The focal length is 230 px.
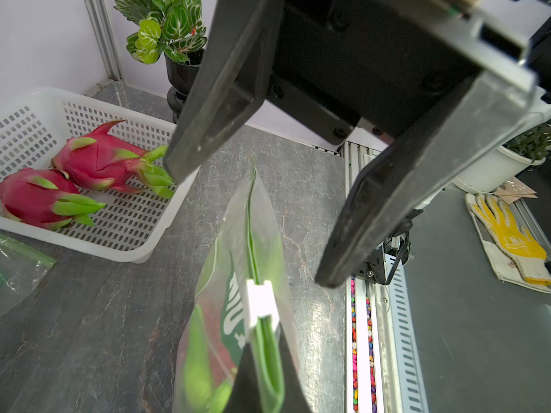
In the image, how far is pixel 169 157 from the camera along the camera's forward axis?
0.301 feet

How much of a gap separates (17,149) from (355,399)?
2.273 ft

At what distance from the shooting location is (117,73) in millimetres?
672

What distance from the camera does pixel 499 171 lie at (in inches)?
26.01

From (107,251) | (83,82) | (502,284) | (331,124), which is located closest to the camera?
(331,124)

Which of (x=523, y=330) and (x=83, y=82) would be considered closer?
(x=523, y=330)

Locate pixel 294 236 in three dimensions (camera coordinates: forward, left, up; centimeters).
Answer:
(49.1, -3.9, -5.9)

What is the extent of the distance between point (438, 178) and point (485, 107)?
0.069 ft

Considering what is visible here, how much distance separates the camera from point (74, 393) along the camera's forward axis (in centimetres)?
27.9

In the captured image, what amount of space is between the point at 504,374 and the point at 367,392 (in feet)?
0.89

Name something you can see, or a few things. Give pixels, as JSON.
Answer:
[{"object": "white perforated plastic basket", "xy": [127, 250]}, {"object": "white slider", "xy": [261, 303]}]

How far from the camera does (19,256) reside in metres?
0.31

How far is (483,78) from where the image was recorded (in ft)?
0.22

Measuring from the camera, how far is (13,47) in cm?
42.4

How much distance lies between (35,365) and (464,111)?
0.47 metres

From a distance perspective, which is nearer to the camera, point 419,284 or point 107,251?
point 107,251

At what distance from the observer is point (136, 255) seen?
0.952 ft

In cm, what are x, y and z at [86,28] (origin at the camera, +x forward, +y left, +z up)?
(56.8, 49.3, 43.5)
